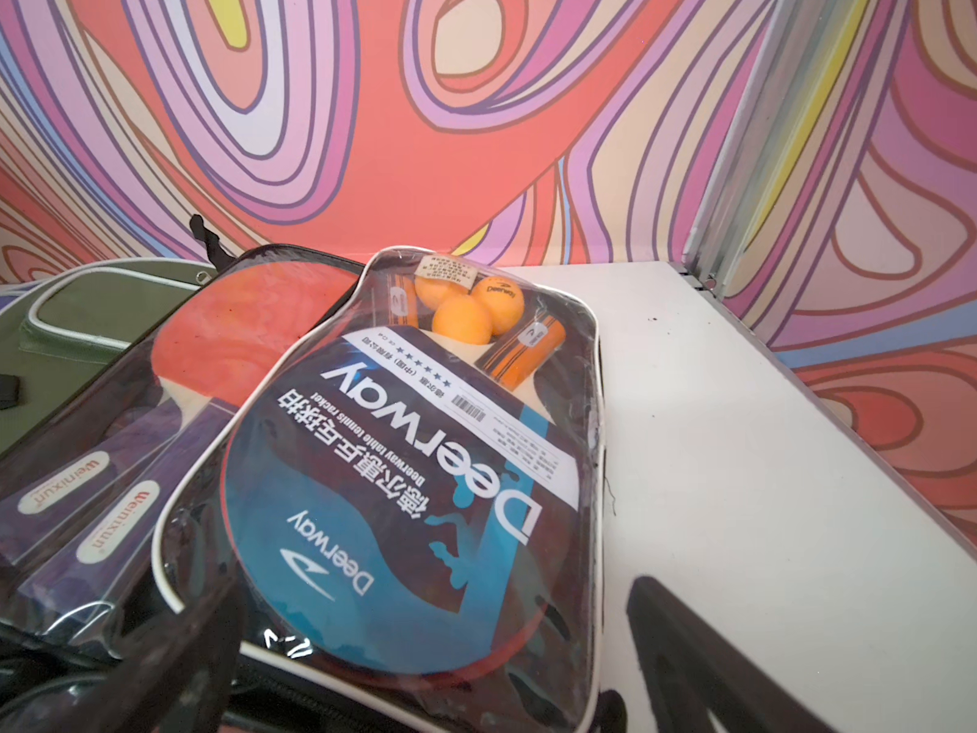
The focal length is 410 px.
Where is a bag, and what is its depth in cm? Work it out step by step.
Pixel: (393, 490)
Endpoints: (181, 482), (600, 493)
Size in the image = √((600 − 181)² + (493 − 482)²) = 419 px
True size ≈ 18.2 cm
Distance from the camera = focal length × true size ÷ size in the image = 410 × 18.2 ÷ 419 = 17.8 cm
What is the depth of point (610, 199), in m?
0.42
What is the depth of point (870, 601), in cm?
18.2
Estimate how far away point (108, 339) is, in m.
0.27
